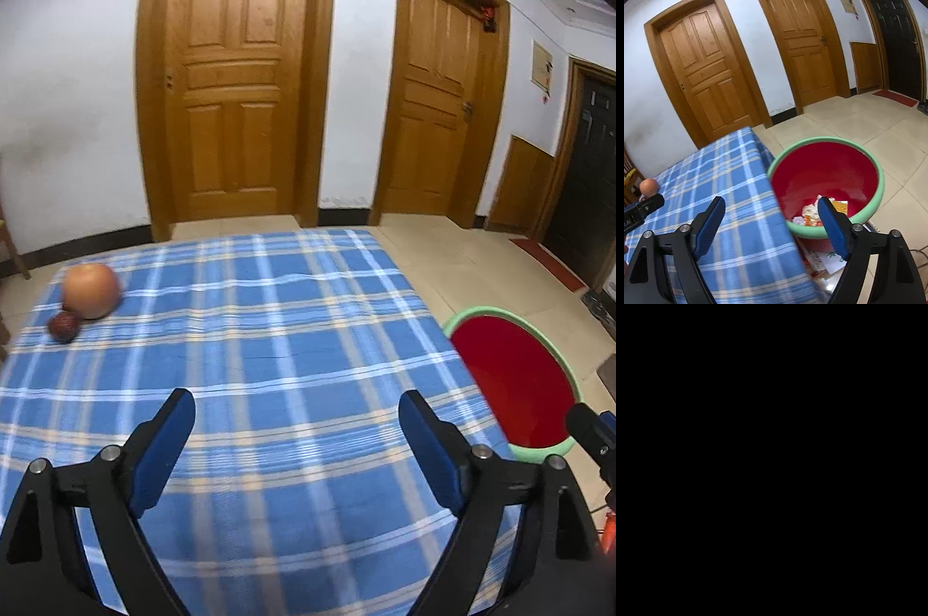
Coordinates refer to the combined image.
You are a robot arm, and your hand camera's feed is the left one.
<question>quick q: the spot at (464, 191) under 39 inches from the cam? (yes/no)</question>
<answer>No</answer>
<question>For this image, determine the depth of the blue checked cloth at (255, 341). Use inches.</question>
<answer>11.2</answer>
<question>Depth ordering question: the spot at (157, 315) in front of the spot at (437, 112) relative to the camera? (yes/no)</question>
<answer>Yes</answer>
